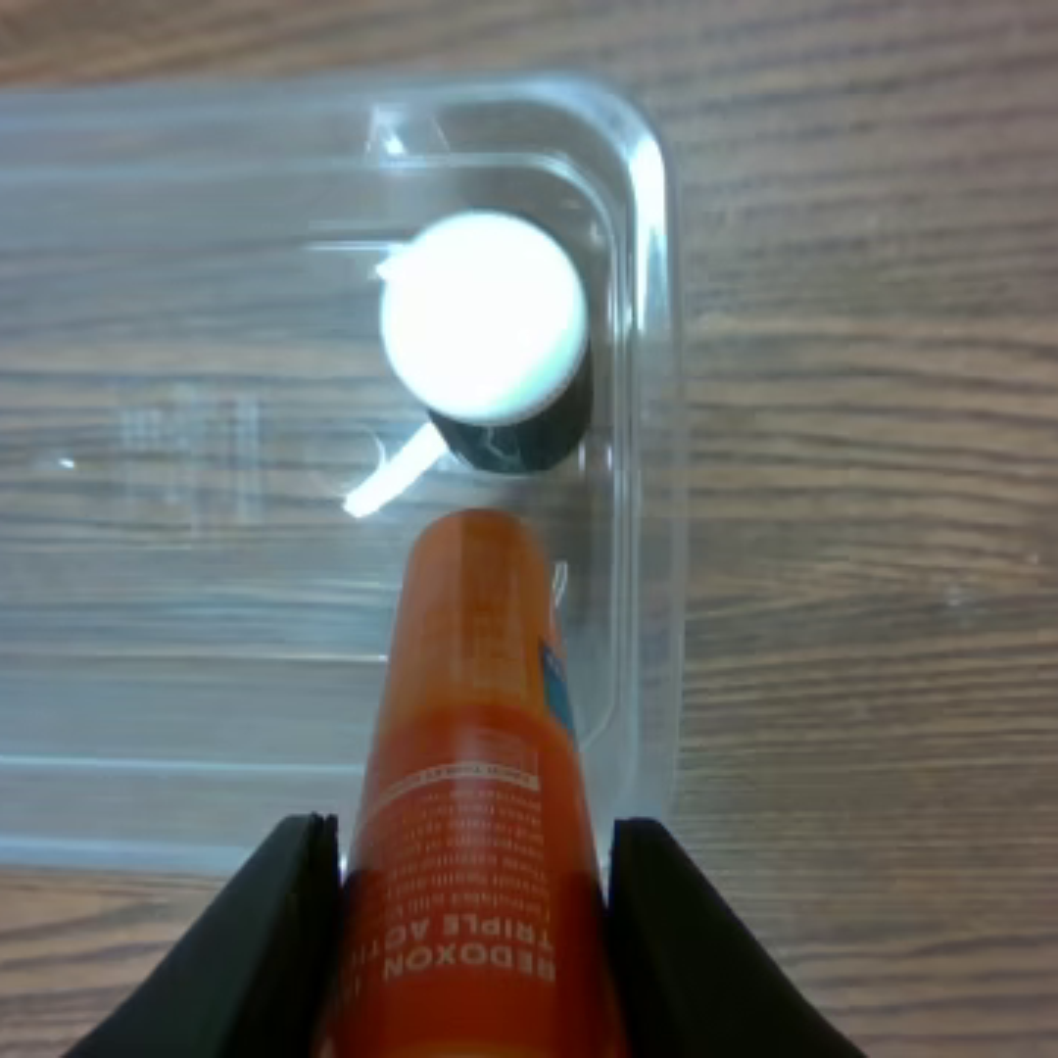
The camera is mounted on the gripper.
**Making a collage where they overlap and the real depth order is kept, which of the white cap at (x=483, y=295) or the orange Redoxon tube goes in front?**
The orange Redoxon tube.

**Judging sizes from this photo as if everything were the same distance away, would you underestimate or overestimate the size of the orange Redoxon tube relative to the white cap at (x=483, y=295)?**
Overestimate.

